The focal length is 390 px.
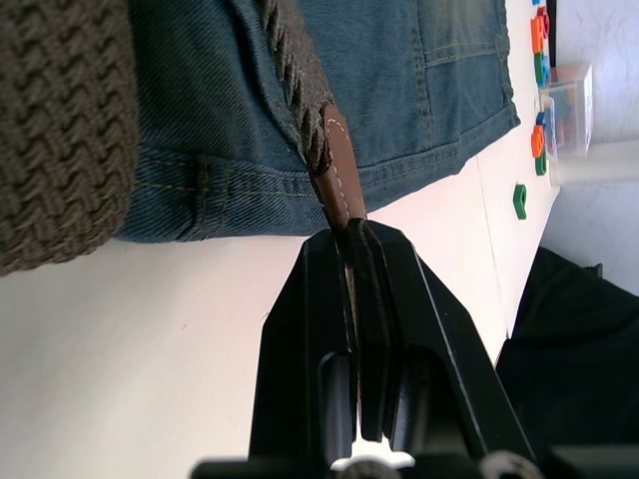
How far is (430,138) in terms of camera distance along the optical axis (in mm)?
275

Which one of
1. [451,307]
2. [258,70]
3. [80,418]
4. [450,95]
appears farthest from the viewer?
[450,95]

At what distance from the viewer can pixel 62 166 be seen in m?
0.079

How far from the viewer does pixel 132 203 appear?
10.9cm

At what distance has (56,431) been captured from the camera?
10.3 cm

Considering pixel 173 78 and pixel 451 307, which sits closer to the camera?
pixel 451 307

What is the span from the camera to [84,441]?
0.108m

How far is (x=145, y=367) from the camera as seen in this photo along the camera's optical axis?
122mm

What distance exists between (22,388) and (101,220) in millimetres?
48

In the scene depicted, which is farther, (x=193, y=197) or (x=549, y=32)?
(x=549, y=32)

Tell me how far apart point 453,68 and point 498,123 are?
0.132 m

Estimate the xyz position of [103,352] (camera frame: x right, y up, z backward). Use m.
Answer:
(-0.062, -0.033, -0.112)

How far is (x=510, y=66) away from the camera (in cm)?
48.3

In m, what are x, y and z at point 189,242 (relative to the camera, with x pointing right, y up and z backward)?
(-0.044, -0.002, -0.133)

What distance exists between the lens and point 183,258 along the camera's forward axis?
0.131 metres

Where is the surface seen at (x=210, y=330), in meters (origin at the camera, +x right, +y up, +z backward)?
(-0.039, -0.034, -0.140)

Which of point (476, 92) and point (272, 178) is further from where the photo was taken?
point (476, 92)

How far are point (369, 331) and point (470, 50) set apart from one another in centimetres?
35.0

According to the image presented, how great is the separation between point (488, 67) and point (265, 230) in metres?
0.338

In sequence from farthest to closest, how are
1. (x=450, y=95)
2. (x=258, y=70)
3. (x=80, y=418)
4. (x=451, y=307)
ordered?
1. (x=450, y=95)
2. (x=258, y=70)
3. (x=80, y=418)
4. (x=451, y=307)

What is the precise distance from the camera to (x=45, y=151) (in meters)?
0.077

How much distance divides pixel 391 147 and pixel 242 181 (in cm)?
12.6

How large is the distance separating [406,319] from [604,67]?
0.773 m
